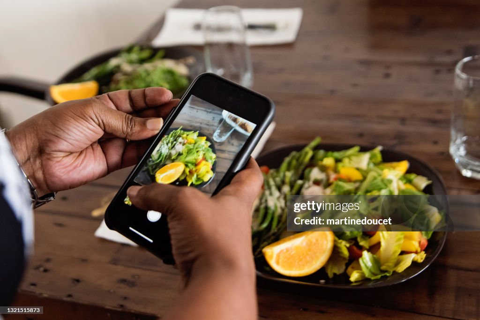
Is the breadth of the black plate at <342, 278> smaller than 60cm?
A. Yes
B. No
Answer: A
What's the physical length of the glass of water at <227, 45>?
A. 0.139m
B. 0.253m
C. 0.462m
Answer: A
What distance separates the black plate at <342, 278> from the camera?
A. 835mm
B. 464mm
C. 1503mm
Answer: A
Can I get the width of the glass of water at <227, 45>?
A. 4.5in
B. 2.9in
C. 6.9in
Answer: B
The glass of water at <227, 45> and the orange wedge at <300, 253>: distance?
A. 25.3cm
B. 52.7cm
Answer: B
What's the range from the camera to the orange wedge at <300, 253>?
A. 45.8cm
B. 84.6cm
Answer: B
